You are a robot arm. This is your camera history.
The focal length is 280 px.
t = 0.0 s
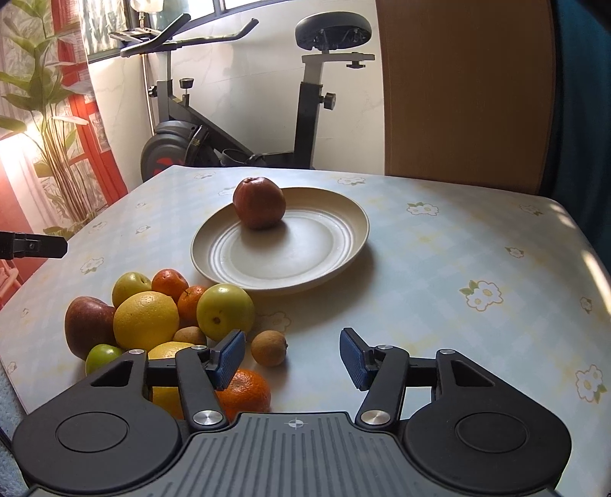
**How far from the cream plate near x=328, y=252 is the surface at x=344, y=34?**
63.9cm

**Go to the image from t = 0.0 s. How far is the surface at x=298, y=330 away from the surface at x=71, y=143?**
90.2cm

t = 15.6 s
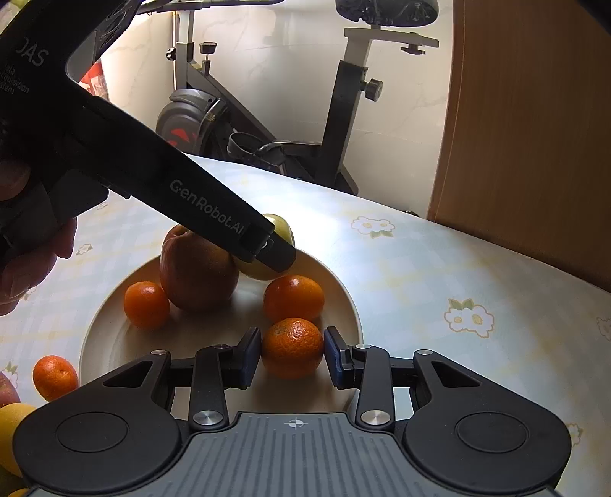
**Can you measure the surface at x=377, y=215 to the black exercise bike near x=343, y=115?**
42.1cm

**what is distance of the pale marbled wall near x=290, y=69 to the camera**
83.9cm

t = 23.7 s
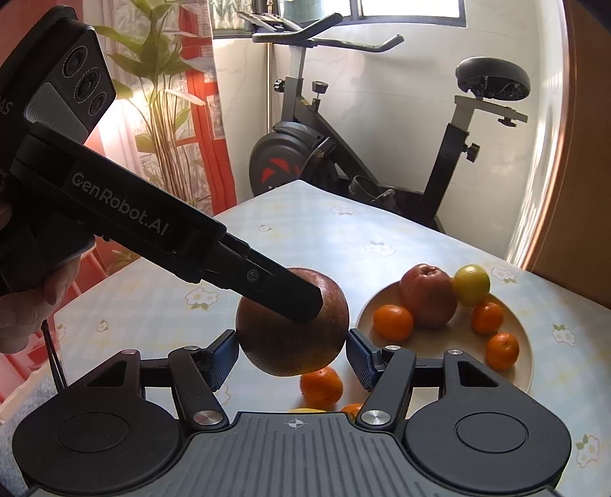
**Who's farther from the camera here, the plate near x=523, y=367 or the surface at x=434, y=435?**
the plate near x=523, y=367

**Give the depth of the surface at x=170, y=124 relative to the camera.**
66.8cm

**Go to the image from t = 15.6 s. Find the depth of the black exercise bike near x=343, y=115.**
59.6cm

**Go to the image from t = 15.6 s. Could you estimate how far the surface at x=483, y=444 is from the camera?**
4.2cm

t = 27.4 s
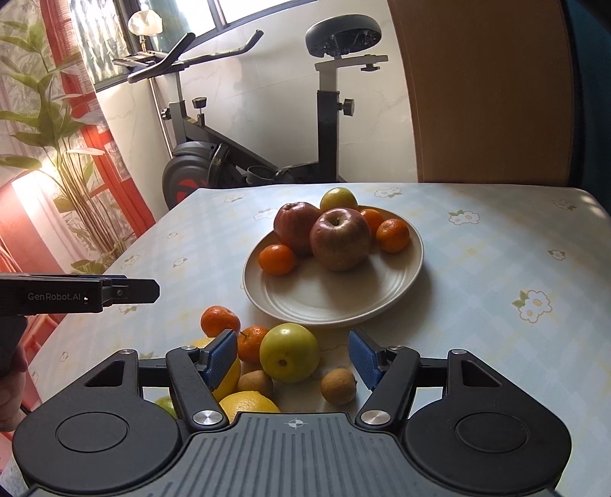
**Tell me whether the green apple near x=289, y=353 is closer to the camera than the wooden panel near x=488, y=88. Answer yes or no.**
yes

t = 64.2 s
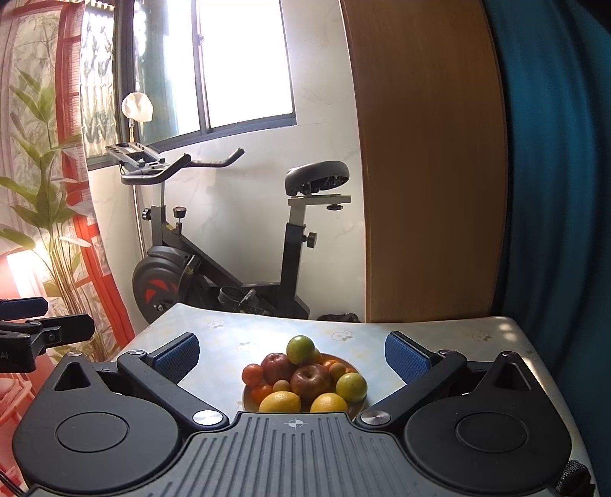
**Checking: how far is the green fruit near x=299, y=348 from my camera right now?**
43.0cm

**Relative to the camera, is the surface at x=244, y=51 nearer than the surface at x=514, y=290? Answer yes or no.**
no

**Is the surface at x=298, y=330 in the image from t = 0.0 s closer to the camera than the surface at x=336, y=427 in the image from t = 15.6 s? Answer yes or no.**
no

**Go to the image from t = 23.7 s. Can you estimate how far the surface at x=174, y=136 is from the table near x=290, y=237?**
51.6cm

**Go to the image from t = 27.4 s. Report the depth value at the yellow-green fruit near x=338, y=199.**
32.8cm

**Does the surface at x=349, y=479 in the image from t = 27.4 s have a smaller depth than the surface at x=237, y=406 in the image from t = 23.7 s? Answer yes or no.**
yes

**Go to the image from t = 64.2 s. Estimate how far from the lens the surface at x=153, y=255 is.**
111.8cm

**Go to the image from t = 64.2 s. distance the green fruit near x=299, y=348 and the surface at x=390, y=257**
28.0cm

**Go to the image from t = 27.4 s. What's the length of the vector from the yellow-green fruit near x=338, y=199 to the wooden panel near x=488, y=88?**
32.1cm

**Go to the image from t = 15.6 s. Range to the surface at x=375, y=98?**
53.2cm

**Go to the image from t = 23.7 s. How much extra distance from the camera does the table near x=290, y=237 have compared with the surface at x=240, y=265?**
36.2cm

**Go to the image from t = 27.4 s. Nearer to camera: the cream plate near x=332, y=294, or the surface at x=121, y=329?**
the cream plate near x=332, y=294

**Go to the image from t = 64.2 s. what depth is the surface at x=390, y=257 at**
57.2cm

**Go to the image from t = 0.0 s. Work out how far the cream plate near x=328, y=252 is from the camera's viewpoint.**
29.7cm

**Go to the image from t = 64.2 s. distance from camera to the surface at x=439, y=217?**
51.1cm

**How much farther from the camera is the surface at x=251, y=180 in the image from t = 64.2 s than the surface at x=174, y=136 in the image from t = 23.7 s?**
50.6cm

